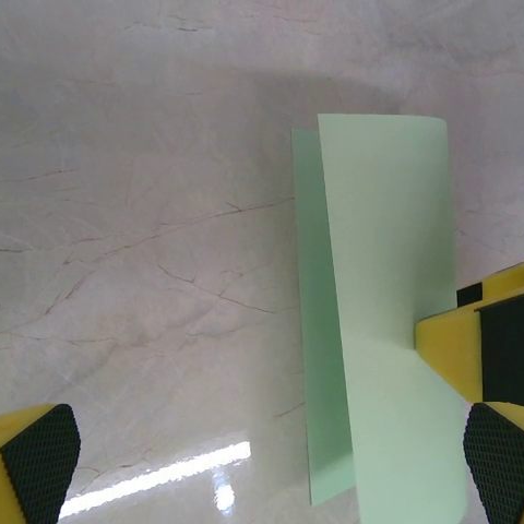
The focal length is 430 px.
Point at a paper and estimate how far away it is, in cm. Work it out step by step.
Location: (332, 475)
Endpoints: (312, 131), (333, 495)
Apparent span = sqrt((333 - 312)**2 + (495 - 131)**2) = 365 px
Physical span ~ 19.0 cm
Distance from the camera = focal length * physical span / apparent span = 430 * 19.0 / 365 = 22.4 cm
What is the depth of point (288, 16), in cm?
21.3
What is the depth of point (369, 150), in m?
0.171
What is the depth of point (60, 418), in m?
0.086
